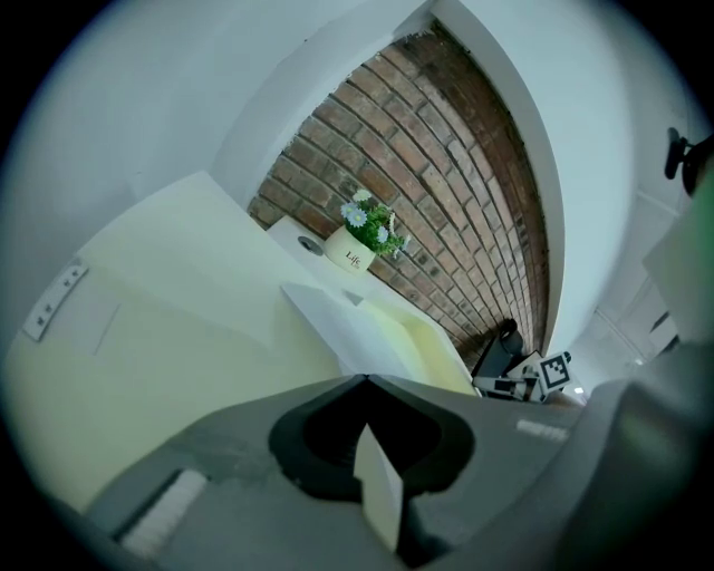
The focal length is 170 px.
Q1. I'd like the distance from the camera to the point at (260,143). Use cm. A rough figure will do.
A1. In this image, the depth of the point at (260,143) is roughly 23 cm.

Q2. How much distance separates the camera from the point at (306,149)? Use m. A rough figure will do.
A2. The distance between the lens and the point at (306,149) is 0.31 m.

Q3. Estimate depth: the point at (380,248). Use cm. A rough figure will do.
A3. Measured from the camera, the point at (380,248) is 38 cm away.

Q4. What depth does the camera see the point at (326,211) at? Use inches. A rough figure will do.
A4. From the viewpoint of this photo, the point at (326,211) is 16 in away.

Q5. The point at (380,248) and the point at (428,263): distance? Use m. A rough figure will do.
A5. The segment joining the point at (380,248) and the point at (428,263) has a length of 0.25 m.

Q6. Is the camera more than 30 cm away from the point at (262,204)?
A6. yes

